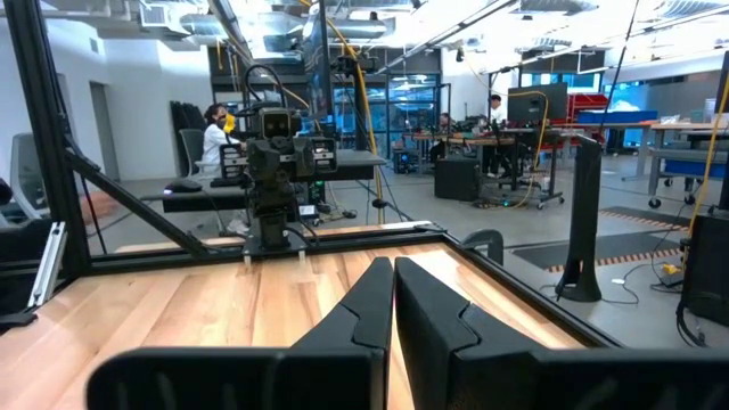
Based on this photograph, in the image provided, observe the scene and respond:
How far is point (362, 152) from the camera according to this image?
1.39 meters

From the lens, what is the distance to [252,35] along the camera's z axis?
4939 millimetres

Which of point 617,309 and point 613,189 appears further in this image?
point 613,189

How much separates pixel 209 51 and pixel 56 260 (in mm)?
5325

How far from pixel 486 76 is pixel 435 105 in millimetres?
904

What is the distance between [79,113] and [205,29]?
6.195 feet

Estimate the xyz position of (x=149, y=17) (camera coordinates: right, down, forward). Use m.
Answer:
(-2.525, -2.248, 4.322)

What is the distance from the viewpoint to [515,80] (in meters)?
5.69

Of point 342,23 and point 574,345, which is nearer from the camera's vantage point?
point 574,345

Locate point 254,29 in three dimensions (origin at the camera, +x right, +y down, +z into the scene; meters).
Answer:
(-1.452, -2.394, 4.920)

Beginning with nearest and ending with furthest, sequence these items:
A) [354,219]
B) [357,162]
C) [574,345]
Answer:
[574,345] → [357,162] → [354,219]

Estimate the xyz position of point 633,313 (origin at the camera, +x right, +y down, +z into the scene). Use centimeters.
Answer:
(156.5, 61.6, 209.8)

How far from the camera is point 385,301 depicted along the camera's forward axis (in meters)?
0.07

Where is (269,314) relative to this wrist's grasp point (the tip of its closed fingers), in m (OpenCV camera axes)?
(-0.145, 0.138, 0.422)

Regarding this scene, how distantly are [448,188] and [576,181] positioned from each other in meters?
2.73

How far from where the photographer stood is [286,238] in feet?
2.52

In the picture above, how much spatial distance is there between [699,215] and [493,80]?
4145mm

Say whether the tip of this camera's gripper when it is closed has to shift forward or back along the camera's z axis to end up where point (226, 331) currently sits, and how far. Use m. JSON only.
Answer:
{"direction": "forward", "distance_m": 0.381}

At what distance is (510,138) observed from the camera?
15.601 feet

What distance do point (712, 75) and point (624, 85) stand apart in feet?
3.19

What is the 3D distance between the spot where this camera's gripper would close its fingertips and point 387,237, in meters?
0.72

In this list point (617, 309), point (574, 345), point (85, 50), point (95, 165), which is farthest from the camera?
point (85, 50)

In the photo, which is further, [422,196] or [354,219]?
[422,196]

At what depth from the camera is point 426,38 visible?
544.7cm

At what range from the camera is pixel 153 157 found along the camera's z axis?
5223 mm

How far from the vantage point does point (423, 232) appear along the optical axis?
33.71 inches

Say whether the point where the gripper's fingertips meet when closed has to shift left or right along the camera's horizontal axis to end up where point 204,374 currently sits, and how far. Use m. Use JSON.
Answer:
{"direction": "left", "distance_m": 0.025}
